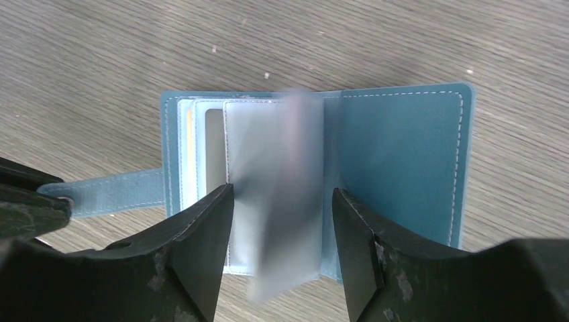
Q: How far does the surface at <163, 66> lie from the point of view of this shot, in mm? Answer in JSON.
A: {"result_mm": 173}
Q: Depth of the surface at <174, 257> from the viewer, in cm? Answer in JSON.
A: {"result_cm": 8}
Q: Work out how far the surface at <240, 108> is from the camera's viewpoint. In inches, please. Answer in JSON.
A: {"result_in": 6}
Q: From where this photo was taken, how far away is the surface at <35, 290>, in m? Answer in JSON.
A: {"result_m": 0.04}
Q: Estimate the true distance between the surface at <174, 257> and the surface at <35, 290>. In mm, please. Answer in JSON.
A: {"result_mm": 38}
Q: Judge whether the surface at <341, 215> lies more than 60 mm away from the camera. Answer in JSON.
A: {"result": true}
